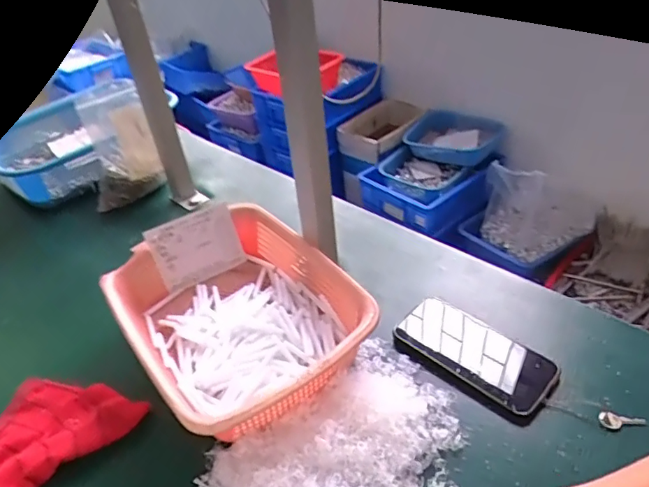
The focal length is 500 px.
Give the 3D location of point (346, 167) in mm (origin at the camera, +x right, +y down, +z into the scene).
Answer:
(74, -253, 1672)

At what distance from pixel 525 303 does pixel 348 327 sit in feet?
0.666

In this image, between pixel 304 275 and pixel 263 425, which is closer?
pixel 263 425

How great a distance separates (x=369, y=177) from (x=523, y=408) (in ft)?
3.562

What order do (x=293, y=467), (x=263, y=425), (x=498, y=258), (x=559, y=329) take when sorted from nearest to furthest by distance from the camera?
(x=293, y=467) → (x=263, y=425) → (x=559, y=329) → (x=498, y=258)

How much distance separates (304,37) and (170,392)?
1.108 feet

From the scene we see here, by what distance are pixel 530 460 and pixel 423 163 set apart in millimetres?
1199

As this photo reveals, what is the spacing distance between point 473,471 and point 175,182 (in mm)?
591

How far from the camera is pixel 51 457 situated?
0.468 m

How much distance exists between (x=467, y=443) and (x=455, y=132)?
3.869ft

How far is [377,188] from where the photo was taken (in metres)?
1.487

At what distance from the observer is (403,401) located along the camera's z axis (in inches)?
18.80

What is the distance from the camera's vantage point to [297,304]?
59.1 centimetres

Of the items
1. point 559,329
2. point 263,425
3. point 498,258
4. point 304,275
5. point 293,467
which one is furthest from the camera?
point 498,258

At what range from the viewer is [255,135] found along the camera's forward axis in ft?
5.955

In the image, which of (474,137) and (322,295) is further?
(474,137)

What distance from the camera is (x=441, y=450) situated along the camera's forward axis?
0.451 metres

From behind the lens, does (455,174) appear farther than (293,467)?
Yes

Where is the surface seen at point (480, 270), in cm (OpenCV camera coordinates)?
(19.4, 3.4, 62.8)

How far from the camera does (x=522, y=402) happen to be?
475mm

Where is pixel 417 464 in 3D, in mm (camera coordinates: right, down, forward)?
(81, 192, 437)

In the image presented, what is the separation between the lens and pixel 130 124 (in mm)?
772

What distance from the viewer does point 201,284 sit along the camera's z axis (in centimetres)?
63.8
